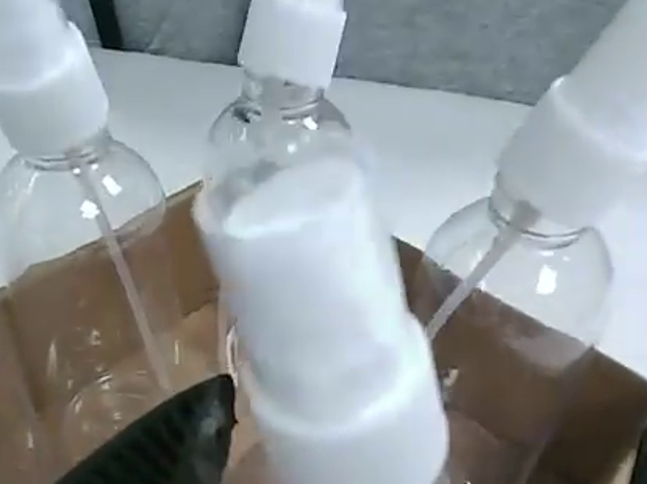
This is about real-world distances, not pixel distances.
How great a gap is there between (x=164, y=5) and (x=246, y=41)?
27.8 cm

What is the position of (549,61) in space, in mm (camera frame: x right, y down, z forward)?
(114, -91, 372)

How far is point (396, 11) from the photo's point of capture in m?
0.374

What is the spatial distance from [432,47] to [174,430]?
0.318 meters

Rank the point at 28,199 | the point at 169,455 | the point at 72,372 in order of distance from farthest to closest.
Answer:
1. the point at 72,372
2. the point at 28,199
3. the point at 169,455

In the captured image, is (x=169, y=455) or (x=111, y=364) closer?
(x=169, y=455)

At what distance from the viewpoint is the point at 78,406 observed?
217mm

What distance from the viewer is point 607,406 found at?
200 mm

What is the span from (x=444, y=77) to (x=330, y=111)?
0.223 metres

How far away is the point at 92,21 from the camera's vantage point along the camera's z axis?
1.481ft

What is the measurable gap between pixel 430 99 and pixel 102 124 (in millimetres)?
260

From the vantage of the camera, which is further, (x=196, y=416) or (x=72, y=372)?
(x=72, y=372)

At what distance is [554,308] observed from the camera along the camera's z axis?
152 millimetres

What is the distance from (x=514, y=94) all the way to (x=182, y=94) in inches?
6.95

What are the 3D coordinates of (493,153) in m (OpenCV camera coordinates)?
(0.082, -0.042, 0.350)

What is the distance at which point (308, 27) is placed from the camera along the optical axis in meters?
0.166

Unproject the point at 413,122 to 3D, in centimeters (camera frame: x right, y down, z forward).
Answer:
(4.5, -6.0, 36.6)

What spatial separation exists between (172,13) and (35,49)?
1.027 ft

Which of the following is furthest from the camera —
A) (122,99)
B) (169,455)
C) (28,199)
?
(122,99)

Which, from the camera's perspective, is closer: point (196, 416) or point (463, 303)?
point (196, 416)

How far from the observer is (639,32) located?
4.76 inches

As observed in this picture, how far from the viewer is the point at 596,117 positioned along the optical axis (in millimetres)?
129

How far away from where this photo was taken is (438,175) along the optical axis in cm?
33.3
